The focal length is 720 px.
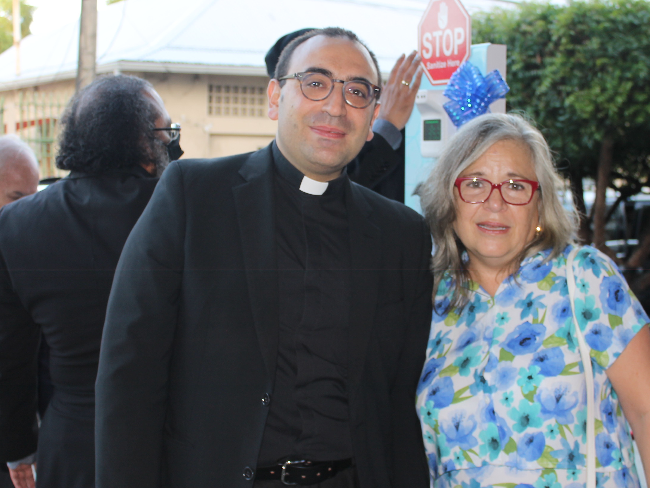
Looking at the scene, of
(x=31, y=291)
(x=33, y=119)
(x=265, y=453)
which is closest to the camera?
(x=265, y=453)

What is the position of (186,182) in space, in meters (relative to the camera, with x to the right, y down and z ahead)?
(-0.37, -0.17, 1.95)

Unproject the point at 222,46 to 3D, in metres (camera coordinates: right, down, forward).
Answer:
(-1.80, -3.46, 12.53)

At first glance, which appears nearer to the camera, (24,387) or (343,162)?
(343,162)

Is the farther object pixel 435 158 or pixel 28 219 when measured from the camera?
pixel 435 158

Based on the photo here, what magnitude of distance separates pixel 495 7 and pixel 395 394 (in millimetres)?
7758

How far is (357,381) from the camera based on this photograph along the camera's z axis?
1961 mm

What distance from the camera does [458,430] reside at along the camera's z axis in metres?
2.03

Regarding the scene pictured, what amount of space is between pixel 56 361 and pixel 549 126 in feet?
21.7

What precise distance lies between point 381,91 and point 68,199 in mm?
1077

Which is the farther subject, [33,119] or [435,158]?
[33,119]

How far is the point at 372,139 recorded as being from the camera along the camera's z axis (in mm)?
3090

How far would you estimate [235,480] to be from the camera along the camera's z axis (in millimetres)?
1841

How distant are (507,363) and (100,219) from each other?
134 centimetres

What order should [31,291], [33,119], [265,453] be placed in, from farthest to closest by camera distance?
[33,119], [31,291], [265,453]

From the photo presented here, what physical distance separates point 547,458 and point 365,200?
89cm

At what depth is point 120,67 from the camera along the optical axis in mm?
11717

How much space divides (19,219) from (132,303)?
0.80 metres

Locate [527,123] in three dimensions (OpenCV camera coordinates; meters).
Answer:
(0.65, -0.39, 2.29)

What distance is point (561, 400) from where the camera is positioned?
1938 mm

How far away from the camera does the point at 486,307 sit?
2.15 m

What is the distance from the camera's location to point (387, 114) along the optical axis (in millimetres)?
3241

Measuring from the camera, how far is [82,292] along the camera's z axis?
232cm
